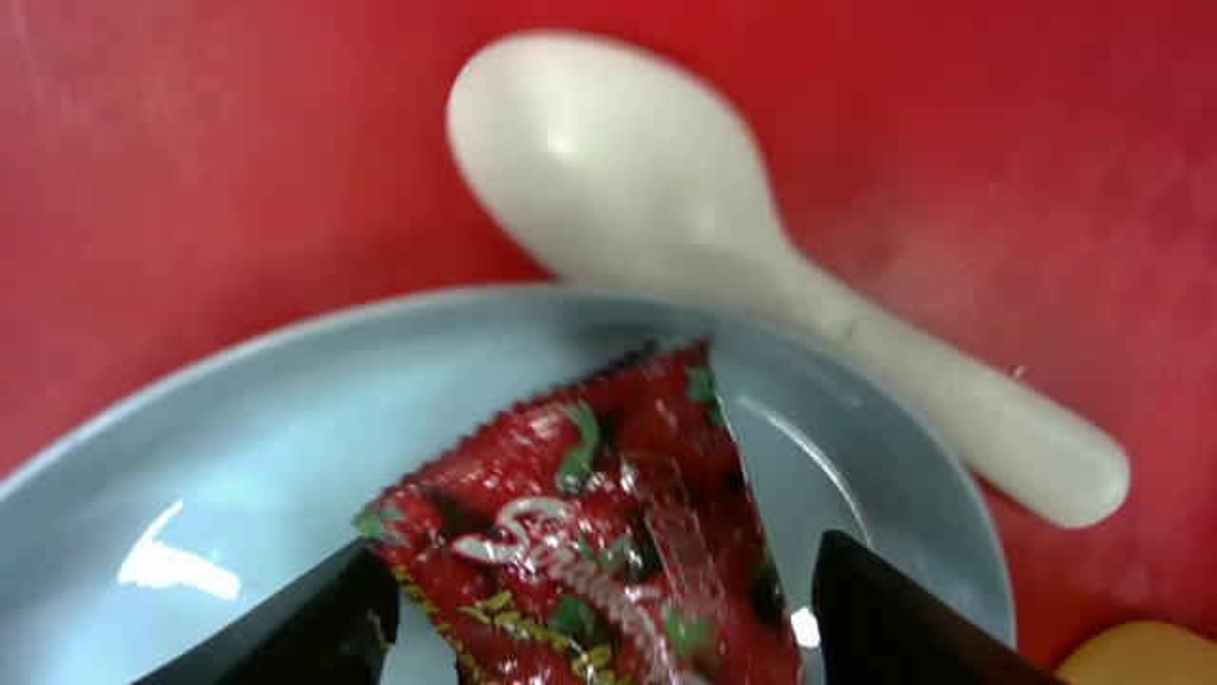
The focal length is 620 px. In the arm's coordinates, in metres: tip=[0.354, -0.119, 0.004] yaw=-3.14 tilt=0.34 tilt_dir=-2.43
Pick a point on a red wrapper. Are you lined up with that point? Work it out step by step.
Red wrapper: pixel (567, 541)
Where the gripper would land: (603, 562)
Gap right in the image ≈ -0.007 m
Gap up in the image ≈ 0.008 m
Image right, in the arm's axes = (cos(yaw), sin(yaw)) = (cos(-3.14), sin(-3.14)) = (-1.000, -0.002)
Image up, in the arm's axes = (-sin(yaw), cos(yaw)) = (0.002, -1.000)
Move = gap right × image right + gap up × image up = -0.007 × (-1.000, -0.002) + 0.008 × (0.002, -1.000) = (0.007, -0.008) m
Target = tip + move = (0.354, -0.119) + (0.007, -0.008) = (0.361, -0.127) m
Length of the move = √(0.007² + (-0.008)²) = 0.011 m
Lined up (within 0.02 m)? 0.011 < 0.02, so yes
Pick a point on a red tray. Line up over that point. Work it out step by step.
Red tray: pixel (234, 198)
Where the gripper would land: (603, 562)
Gap right in the image ≈ -0.049 m
Gap up in the image ≈ 0.055 m
Image right, in the arm's axes = (cos(yaw), sin(yaw)) = (cos(-3.14), sin(-3.14)) = (-1.000, -0.002)
Image up, in the arm's axes = (-sin(yaw), cos(yaw)) = (0.002, -1.000)
Move = gap right × image right + gap up × image up = -0.049 × (-1.000, -0.002) + 0.055 × (0.002, -1.000) = (0.049, -0.055) m
Target = tip + move = (0.354, -0.119) + (0.049, -0.055) = (0.403, -0.174) m
Length of the move = √(0.049² + (-0.055)²) = 0.074 m
Lined up already (within 0.02 m)? 0.074 ≥ 0.02, so no
